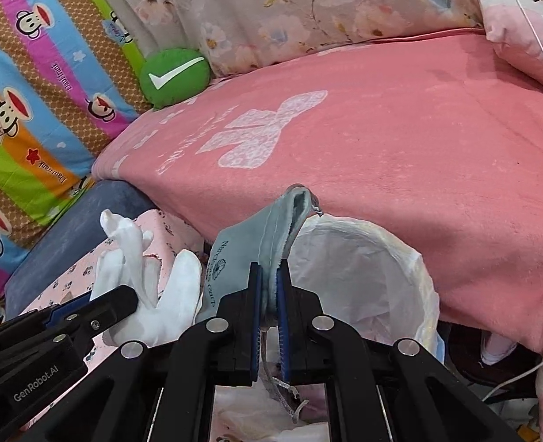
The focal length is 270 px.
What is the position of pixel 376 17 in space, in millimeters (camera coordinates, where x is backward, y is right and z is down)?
(-605, 319, -600)

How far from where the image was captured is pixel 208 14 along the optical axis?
85.2 cm

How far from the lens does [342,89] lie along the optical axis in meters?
0.502

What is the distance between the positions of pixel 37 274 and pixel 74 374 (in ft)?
2.852

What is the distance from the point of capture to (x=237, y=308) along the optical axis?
9.5cm

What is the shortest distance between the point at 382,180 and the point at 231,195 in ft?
0.774

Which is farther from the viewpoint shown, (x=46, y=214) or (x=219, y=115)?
(x=46, y=214)

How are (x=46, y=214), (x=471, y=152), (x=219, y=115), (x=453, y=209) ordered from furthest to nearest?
(x=46, y=214)
(x=219, y=115)
(x=471, y=152)
(x=453, y=209)

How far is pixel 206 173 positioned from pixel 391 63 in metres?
0.478

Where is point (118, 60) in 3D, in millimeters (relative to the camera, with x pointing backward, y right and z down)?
(-982, -722, -743)

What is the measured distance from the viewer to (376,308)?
36.7 cm

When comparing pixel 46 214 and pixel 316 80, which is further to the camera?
pixel 46 214

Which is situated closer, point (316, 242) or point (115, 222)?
point (115, 222)

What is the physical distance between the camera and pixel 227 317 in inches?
3.55

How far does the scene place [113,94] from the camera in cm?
100.9

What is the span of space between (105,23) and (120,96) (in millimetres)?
395

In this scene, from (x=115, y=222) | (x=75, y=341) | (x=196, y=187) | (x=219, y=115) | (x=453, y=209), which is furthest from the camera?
(x=219, y=115)

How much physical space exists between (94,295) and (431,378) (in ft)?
0.571

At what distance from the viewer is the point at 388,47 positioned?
0.593m

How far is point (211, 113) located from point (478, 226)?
29.06 inches

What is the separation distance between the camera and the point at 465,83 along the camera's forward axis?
1.101ft

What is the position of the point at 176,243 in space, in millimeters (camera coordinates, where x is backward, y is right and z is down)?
(-517, -187, 45)

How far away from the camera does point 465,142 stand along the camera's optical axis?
0.875ft
